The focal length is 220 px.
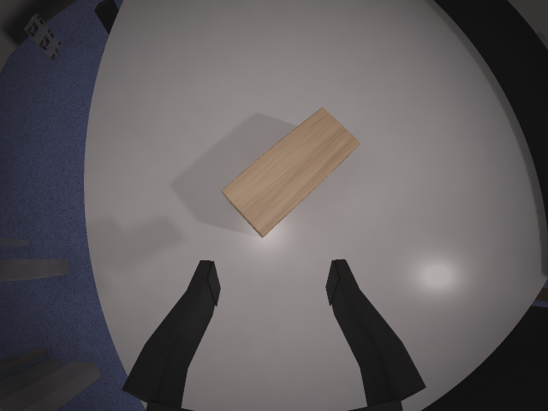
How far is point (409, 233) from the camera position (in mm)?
228

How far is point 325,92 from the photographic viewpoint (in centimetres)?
25.2

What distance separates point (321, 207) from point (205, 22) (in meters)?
0.347

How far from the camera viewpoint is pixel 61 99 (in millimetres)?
1178

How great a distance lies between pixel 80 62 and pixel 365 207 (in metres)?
2.649

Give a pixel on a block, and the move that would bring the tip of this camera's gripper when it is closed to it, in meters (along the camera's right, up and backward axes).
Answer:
(289, 171), offset (0.013, 0.067, -0.059)

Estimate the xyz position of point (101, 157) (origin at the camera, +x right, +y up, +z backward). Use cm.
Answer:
(-22.1, 6.1, -22.1)

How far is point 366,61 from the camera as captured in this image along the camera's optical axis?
0.270 metres

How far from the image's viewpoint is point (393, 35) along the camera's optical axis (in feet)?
0.956

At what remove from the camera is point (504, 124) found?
287mm

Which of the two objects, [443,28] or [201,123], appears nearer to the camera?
[201,123]

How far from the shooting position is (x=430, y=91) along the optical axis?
0.891 feet

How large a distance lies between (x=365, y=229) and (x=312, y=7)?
39.5 cm

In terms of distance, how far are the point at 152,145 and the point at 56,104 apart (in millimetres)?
2205

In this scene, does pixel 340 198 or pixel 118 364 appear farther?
pixel 118 364

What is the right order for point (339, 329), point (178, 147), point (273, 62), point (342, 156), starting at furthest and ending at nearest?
point (273, 62), point (178, 147), point (339, 329), point (342, 156)

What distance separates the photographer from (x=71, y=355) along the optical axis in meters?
0.863

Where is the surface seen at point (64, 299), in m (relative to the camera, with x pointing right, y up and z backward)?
(-1.428, -0.640, -0.942)
